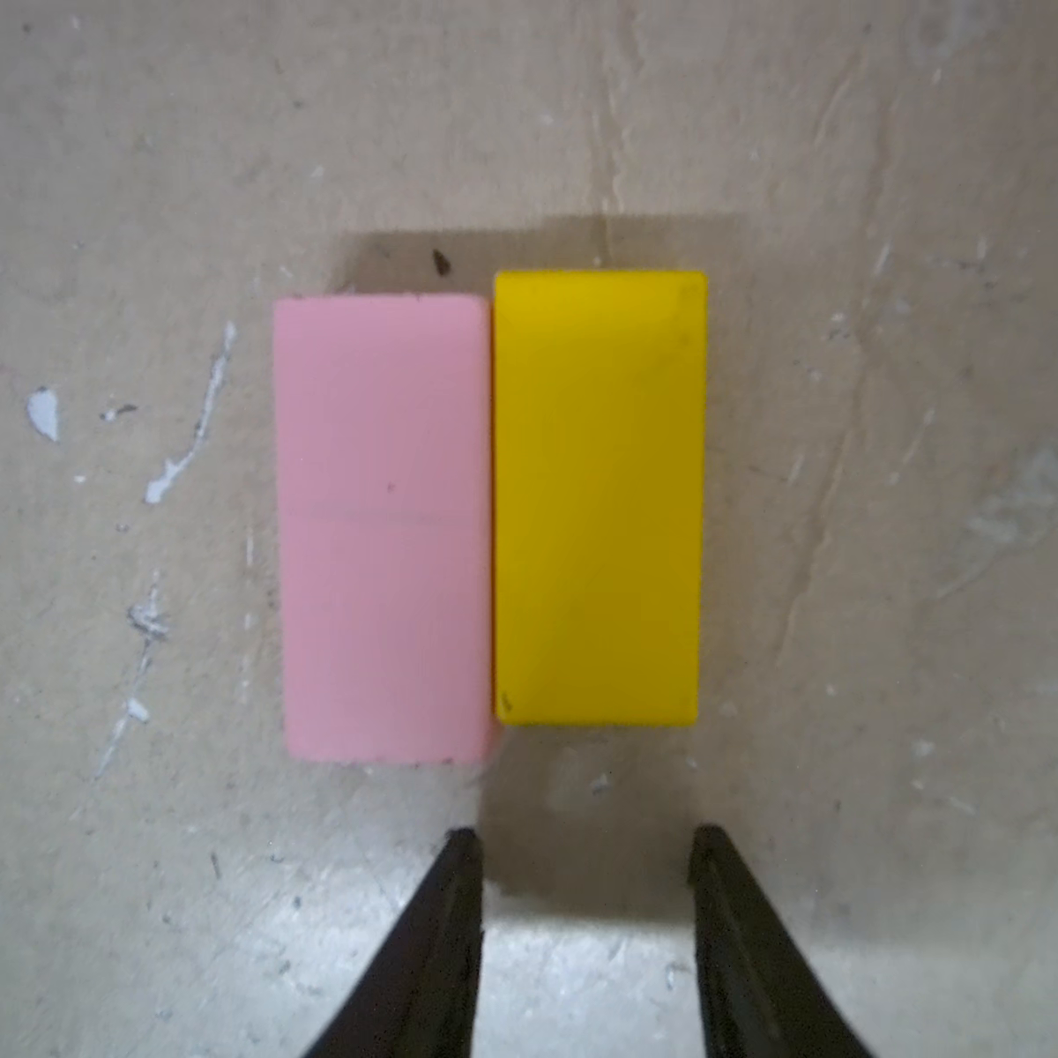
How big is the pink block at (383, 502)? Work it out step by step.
Actual size: about 6.0 cm
Edges: (381, 296), (386, 761)
Size in the image = sqrt((386 - 381)^2 + (761 - 296)^2) = 465 px
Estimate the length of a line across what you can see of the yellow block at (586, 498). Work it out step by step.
Actual size: about 2.8 cm
Edges: (495, 498), (703, 498)
Size in the image = 703 - 495 = 208 px
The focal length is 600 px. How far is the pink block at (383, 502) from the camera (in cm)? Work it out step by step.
Distance from the camera = focal length * actual size / size in the image = 600 * 6.0 / 465 = 7.7 cm
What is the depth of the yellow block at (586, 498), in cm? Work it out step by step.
Distance from the camera = focal length * actual size / size in the image = 600 * 2.8 / 208 = 8.1 cm
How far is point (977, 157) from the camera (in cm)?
8.9
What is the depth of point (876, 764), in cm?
9.7
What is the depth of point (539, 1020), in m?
0.10
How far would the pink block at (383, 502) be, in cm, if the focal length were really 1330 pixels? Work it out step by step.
Distance from the camera = focal length * actual size / size in the image = 1330 * 6.0 / 465 = 17.2 cm
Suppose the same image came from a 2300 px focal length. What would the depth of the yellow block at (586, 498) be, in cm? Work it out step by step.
Distance from the camera = focal length * actual size / size in the image = 2300 * 2.8 / 208 = 31.0 cm
